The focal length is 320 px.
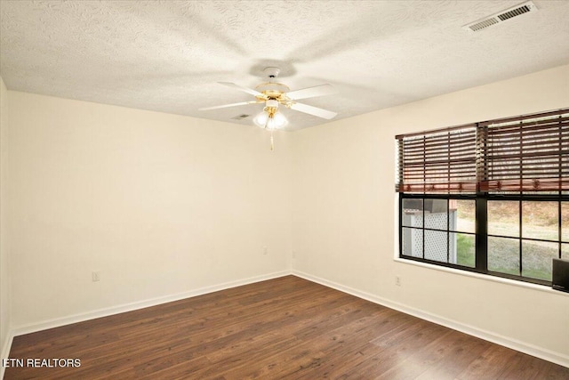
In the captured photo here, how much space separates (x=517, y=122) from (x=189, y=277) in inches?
171

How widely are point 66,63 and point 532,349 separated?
484 cm

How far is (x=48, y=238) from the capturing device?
3543 millimetres

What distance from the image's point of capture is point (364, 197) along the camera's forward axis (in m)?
4.48

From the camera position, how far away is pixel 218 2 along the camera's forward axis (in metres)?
1.82

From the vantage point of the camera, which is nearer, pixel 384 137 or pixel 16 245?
pixel 16 245

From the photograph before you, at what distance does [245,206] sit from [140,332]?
7.64 ft

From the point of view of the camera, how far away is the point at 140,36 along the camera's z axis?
2.20 m

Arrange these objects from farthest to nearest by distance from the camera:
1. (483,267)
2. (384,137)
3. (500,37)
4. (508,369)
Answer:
(384,137) → (483,267) → (508,369) → (500,37)

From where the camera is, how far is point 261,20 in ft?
6.59

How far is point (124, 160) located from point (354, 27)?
3214 mm

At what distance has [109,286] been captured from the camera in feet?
12.8

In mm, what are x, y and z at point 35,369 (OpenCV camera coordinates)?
(-2125, 1530, 2711)

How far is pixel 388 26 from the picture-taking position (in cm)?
209

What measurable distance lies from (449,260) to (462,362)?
1173 millimetres

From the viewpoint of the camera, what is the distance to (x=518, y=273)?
315 centimetres

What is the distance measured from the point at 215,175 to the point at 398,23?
3397mm

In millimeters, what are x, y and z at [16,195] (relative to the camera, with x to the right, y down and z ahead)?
(-2837, 56, 3367)

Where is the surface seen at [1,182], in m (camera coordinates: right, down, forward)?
(-2.64, -0.07, 2.97)

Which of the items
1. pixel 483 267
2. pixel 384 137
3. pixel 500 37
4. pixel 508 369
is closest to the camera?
pixel 500 37

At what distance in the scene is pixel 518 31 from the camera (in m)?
2.17

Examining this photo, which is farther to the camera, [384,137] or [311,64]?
[384,137]
